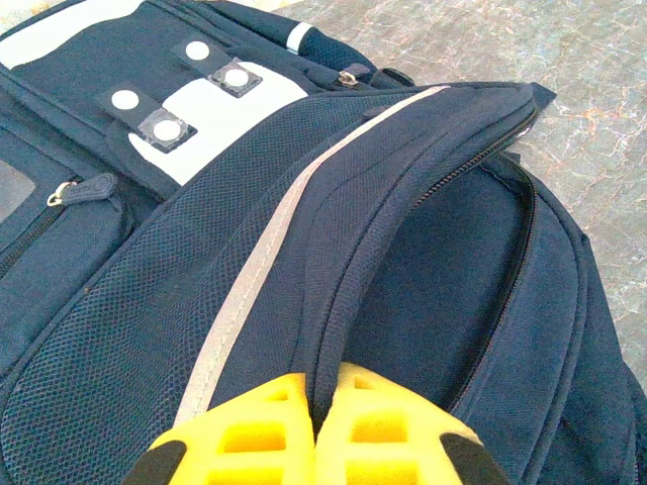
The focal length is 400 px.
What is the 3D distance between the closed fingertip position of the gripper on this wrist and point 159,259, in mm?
99

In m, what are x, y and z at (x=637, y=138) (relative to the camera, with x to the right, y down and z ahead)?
(0.261, -0.086, 0.323)

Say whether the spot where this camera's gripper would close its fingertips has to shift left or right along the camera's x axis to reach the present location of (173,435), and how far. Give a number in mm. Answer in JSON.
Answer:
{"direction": "left", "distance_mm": 25}

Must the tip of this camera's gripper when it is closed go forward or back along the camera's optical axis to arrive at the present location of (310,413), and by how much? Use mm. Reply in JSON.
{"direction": "back", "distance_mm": 20}

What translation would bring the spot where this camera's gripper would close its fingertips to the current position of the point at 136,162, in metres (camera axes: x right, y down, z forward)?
(-0.099, -0.079, 0.120)

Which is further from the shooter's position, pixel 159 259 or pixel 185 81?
pixel 185 81

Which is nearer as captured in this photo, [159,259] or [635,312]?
[159,259]

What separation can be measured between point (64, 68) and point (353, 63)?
0.638 feet

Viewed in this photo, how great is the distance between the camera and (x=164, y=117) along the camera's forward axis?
0.226 metres

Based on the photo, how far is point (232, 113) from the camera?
22.9 centimetres

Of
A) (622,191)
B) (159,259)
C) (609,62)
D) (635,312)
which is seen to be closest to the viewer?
(159,259)

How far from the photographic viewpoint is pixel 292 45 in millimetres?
310

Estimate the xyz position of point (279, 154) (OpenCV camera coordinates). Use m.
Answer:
(-0.018, -0.042, 0.186)

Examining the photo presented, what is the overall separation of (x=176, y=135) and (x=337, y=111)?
0.301ft

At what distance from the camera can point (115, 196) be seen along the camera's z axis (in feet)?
0.660

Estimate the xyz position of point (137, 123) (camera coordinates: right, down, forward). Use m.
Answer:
(-0.102, -0.068, 0.223)

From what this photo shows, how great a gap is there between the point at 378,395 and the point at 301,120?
0.149 meters

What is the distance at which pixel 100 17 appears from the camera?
0.902 feet

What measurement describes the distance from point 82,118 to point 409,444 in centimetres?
24.5

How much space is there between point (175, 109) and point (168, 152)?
0.032 metres

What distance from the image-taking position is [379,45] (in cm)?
38.2

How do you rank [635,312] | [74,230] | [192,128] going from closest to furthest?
1. [74,230]
2. [192,128]
3. [635,312]

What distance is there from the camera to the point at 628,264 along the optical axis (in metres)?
0.274

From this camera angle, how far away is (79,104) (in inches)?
9.17

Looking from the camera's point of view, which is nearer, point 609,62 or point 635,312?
point 635,312

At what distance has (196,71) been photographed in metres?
0.247

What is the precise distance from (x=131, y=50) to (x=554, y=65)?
1.175 ft
